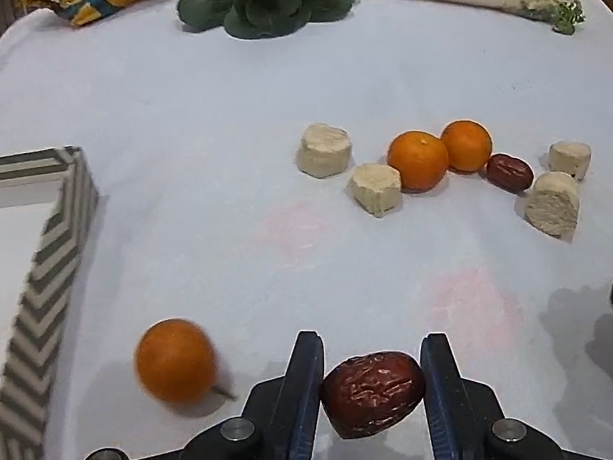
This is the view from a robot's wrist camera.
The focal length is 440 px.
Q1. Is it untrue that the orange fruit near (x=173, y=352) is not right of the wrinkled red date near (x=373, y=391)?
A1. No

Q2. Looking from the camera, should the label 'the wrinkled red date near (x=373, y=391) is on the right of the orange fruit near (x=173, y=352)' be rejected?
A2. No

